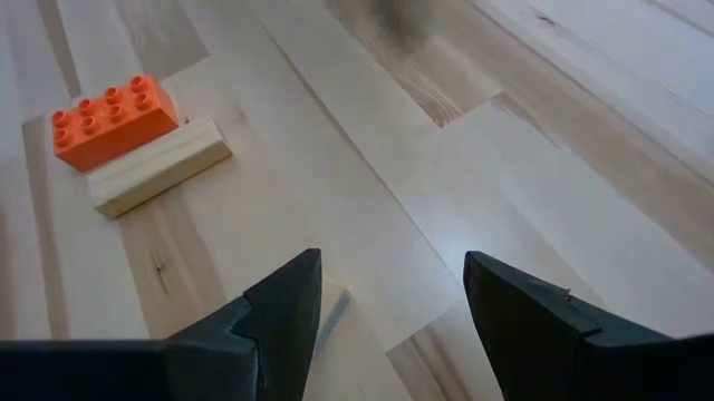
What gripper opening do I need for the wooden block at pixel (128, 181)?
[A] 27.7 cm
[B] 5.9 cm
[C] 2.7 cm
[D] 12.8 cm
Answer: C
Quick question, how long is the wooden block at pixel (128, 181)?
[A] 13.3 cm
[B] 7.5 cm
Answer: B
